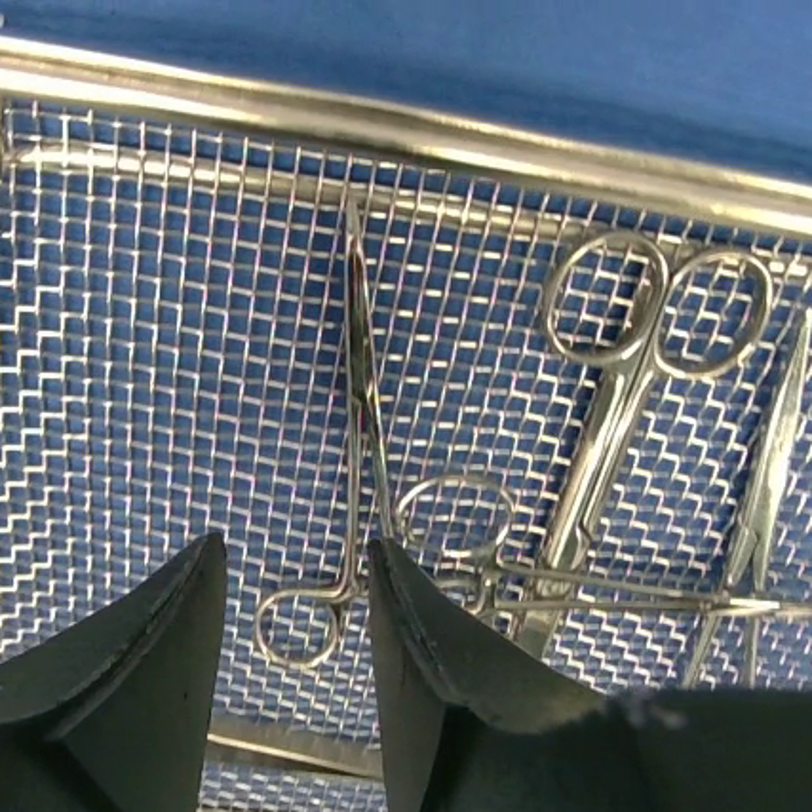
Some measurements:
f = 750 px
Input: Operator check: the instrument seen at <782, 423> left or right of TCP?
Output: The instrument seen at <782, 423> is positioned to the gripper's right.
Input: Distance of the instrument seen at <782, 423> from the lens?
Output: The instrument seen at <782, 423> is at a depth of 17.3 cm.
